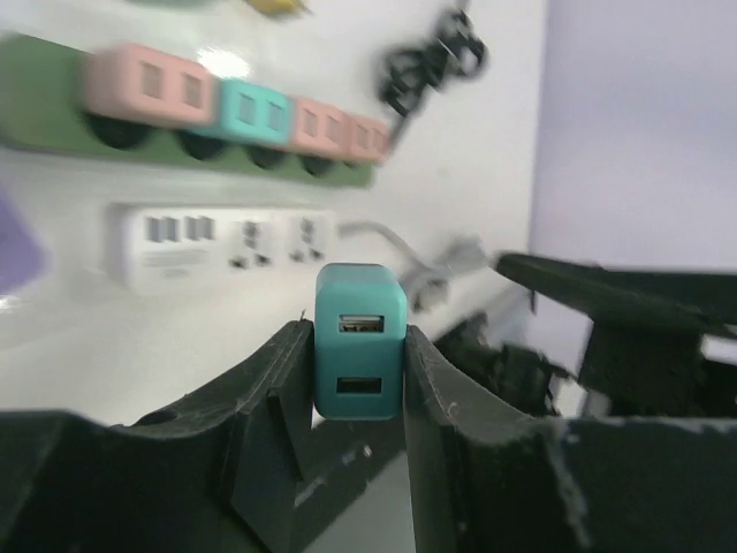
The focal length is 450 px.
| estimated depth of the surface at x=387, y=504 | 0.561 m |
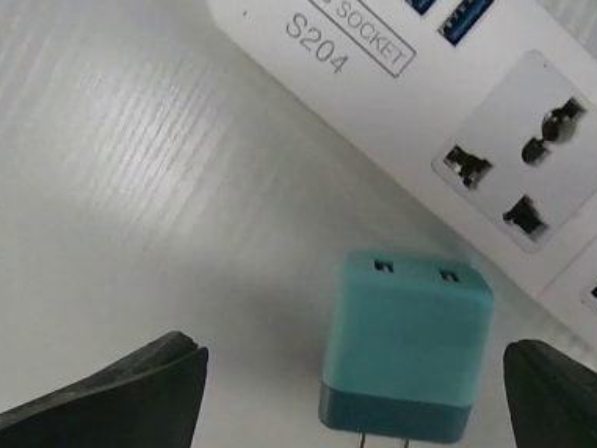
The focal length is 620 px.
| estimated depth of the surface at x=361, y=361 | 0.156 m |
